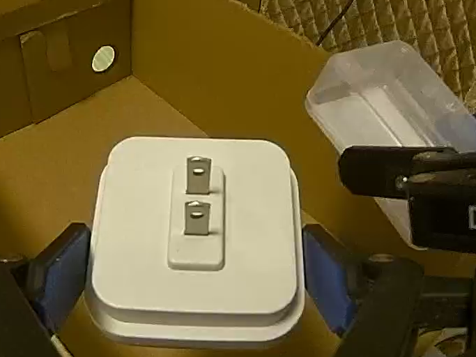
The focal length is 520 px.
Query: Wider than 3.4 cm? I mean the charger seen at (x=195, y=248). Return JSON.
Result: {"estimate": true}
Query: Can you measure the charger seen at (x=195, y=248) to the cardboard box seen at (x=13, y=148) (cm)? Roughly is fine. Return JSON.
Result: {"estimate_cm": 31}
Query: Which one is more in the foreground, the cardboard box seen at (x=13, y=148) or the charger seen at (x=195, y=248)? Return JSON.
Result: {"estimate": "charger"}
